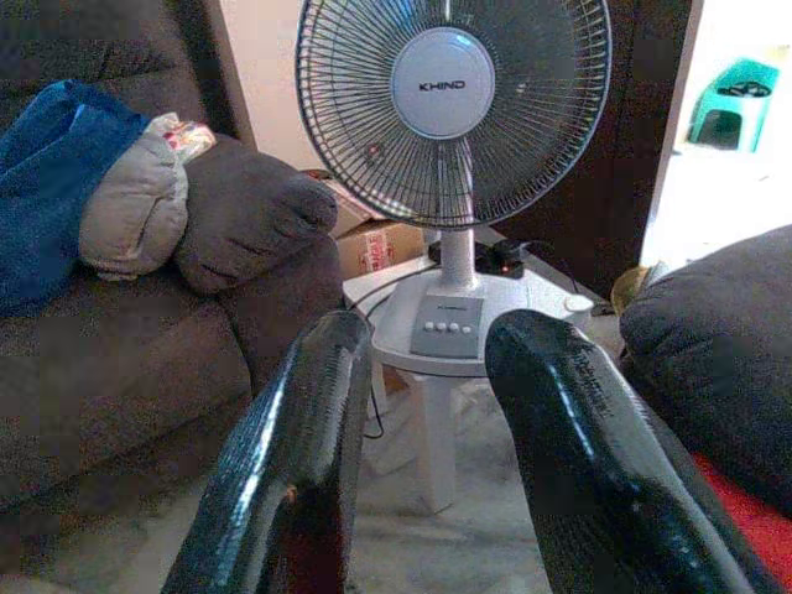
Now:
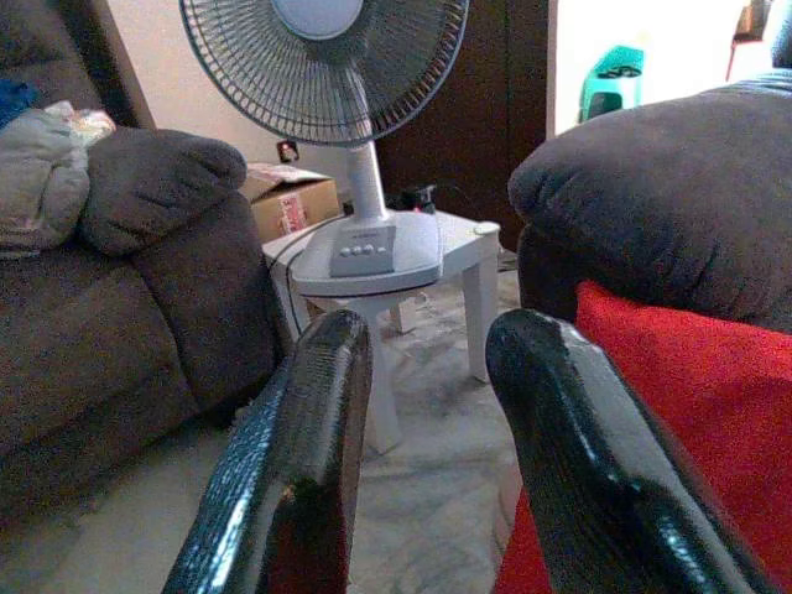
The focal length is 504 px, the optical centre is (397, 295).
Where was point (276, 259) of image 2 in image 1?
[356, 304]
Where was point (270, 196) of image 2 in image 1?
[356, 231]
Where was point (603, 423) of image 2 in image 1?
on the gripper
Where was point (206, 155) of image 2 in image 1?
[300, 201]
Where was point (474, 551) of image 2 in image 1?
out of view
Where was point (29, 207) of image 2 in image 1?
[131, 238]
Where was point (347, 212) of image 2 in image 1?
[431, 257]
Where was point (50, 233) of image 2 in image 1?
[146, 262]
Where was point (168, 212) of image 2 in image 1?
[258, 258]
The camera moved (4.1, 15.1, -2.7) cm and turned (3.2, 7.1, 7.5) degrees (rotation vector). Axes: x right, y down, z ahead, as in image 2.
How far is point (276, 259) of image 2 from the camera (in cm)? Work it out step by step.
In image 1: (356, 304)
Lens distortion: small
Corrected for the turn = (356, 304) rotated by (-3.2, -7.1, -7.5) degrees = (296, 342)
Parallax in y = 342 - 259 = 83 px
Pixels from centre = 342 - 295 = 47 px
Depth = (focal length * move down - pixels from centre * move ahead) / parallax = (504 * 15.1 - 47 * (-2.7)) / 83 = (7610.4 - (-126.9)) / 83 = 7737.3 / 83 = 93.2 cm
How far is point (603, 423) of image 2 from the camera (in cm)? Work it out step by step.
In image 1: it moves with the camera, so can't triangulate
Estimated depth: about 6.1 cm
